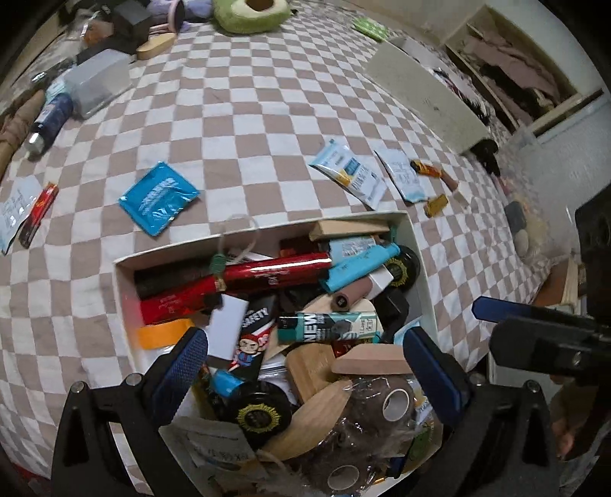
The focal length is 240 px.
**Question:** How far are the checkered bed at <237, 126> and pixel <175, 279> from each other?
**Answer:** 7.9 in

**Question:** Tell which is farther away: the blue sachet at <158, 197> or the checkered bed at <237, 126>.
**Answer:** the checkered bed

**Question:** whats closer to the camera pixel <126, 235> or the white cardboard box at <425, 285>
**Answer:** pixel <126, 235>

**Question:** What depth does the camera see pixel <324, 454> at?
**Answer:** 5.7 in

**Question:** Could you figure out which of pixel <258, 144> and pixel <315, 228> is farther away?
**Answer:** pixel <258, 144>

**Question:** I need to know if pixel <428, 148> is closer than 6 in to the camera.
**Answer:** no

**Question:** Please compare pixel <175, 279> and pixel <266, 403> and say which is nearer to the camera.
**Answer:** pixel <266, 403>

